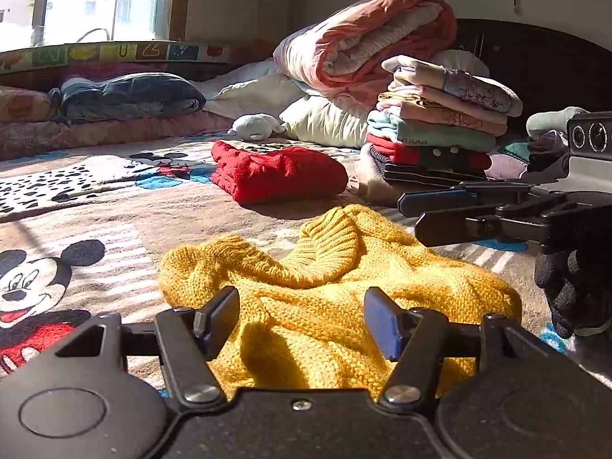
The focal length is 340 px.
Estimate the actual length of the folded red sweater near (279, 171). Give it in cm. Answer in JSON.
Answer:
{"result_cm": 23.1}
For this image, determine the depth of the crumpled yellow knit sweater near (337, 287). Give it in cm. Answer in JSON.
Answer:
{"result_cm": 20.2}
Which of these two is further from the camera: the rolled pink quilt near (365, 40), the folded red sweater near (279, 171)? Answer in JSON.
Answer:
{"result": "rolled pink quilt"}
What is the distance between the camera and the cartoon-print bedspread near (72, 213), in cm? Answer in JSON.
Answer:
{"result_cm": 41.6}
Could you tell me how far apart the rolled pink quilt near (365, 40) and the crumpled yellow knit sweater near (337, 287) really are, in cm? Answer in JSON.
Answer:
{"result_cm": 96.8}
